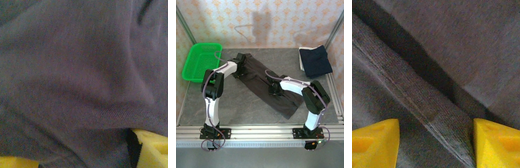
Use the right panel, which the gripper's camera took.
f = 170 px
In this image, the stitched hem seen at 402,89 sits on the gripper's left.
